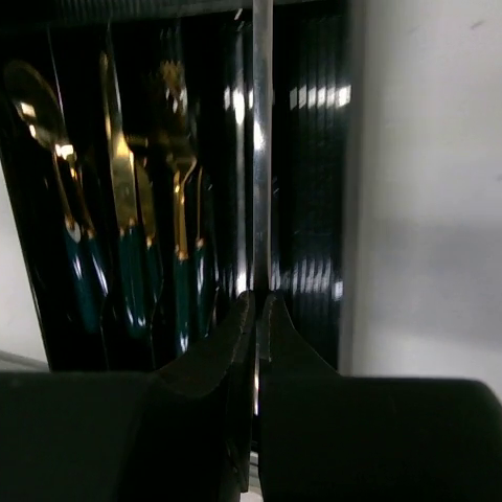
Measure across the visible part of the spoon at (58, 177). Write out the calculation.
Real size ~ 16.6 cm
Opposite edges: (21, 62), (101, 307)
Apparent size = sqrt((101 - 21)**2 + (307 - 62)**2) = 258 px
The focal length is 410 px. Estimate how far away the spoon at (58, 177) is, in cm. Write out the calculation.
Distance = focal length * real size / apparent size = 410 * 16.6 / 258 = 26.4 cm
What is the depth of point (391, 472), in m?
0.03
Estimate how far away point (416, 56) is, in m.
0.20
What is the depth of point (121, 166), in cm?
26.7
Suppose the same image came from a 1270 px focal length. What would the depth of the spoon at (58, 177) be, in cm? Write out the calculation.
Distance = focal length * real size / apparent size = 1270 * 16.6 / 258 = 81.7 cm
